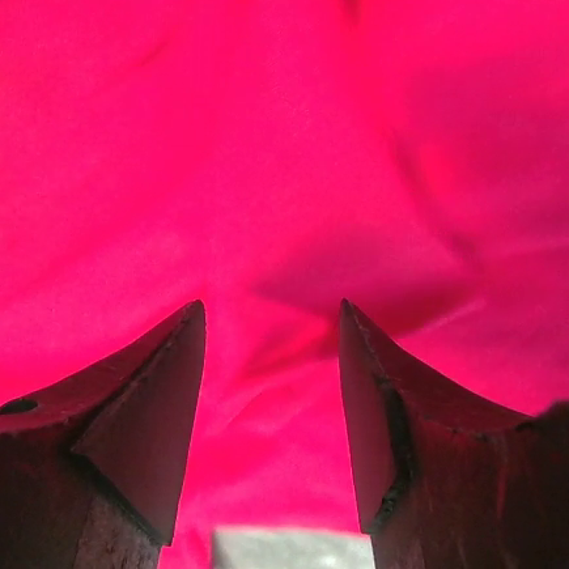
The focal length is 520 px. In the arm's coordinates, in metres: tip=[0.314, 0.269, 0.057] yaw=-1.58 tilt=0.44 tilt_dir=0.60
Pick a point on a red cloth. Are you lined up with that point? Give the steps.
Red cloth: at (115, 131)
Going straight down, the gripper lands at: (303, 250)
Offset right in the image ≈ -0.066 m
Offset up in the image ≈ 0.038 m
Image right, in the arm's axes = (cos(yaw), sin(yaw)) = (cos(-1.58), sin(-1.58)) = (-0.009, -1.000)
Image up, in the arm's axes = (-sin(yaw), cos(yaw)) = (1.000, -0.009)
Move = offset right * image right + offset up * image up = -0.066 * (-0.009, -1.000) + 0.038 * (1.000, -0.009) = (0.039, 0.066) m
Goal = tip + move = (0.314, 0.269) + (0.039, 0.066) = (0.353, 0.335) m
Distance to move = sqrt(0.039^2 + 0.066^2) = 0.077 m
Lined up (within 0.02 m)? 0.077 >= 0.02, so no
